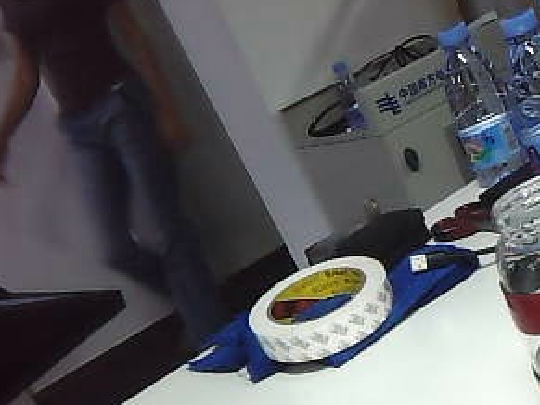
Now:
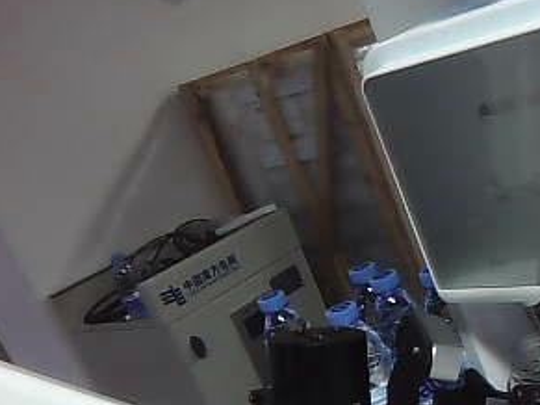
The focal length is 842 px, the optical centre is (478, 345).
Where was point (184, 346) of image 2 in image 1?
[398, 156]
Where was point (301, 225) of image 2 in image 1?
hidden
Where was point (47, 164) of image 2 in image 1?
out of view
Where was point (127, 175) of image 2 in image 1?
out of view
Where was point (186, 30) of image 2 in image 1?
out of view
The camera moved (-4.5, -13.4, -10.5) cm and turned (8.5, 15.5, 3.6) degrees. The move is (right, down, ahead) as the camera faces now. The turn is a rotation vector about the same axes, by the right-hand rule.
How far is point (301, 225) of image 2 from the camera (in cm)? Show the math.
In image 1: hidden, so can't triangulate
Estimated depth: about 271.7 cm
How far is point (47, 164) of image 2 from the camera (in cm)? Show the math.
In image 1: out of view, so can't triangulate
Estimated depth: about 245.4 cm
